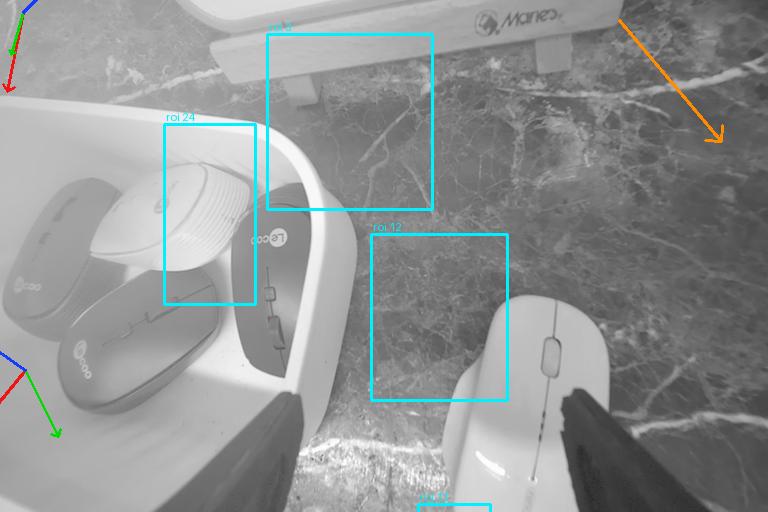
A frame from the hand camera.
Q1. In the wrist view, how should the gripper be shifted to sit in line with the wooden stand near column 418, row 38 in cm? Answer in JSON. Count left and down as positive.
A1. {"left_cm": 0.5, "down_cm": -9.6}

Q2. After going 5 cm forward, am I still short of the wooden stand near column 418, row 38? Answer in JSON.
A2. {"result": true}

